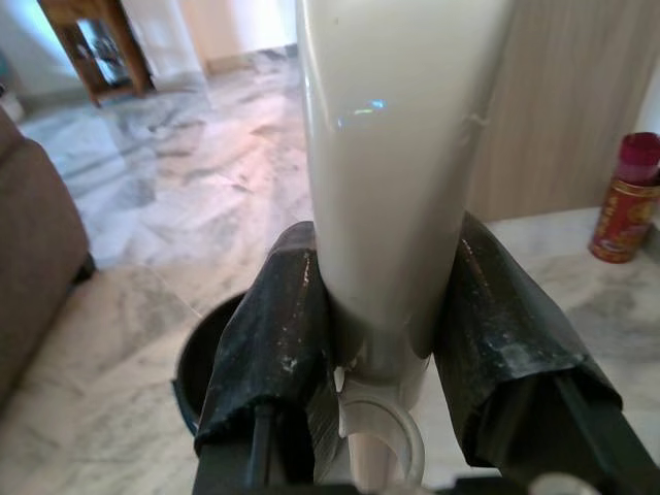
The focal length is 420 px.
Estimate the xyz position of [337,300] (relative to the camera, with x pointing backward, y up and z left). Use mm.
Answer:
(-65, -9, -1)

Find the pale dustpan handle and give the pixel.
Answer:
(397, 155)

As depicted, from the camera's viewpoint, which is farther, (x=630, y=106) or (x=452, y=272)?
(x=630, y=106)

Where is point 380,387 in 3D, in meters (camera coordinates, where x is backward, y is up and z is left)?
(-0.074, -0.025, -0.008)

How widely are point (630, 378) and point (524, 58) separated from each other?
2.240ft

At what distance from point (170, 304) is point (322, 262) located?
1.183 meters

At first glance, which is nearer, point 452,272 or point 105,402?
point 452,272

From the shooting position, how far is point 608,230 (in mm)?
961

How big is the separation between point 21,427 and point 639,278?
4.724 feet

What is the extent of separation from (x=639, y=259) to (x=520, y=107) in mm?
464

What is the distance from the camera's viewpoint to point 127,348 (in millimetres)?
1054

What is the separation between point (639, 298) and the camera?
92.1cm

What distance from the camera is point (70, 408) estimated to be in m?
0.947

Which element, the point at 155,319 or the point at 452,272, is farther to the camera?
the point at 155,319

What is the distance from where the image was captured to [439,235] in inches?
2.29

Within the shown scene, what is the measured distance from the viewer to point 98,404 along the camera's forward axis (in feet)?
3.098

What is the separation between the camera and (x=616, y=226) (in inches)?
37.16

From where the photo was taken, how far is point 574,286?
971 mm
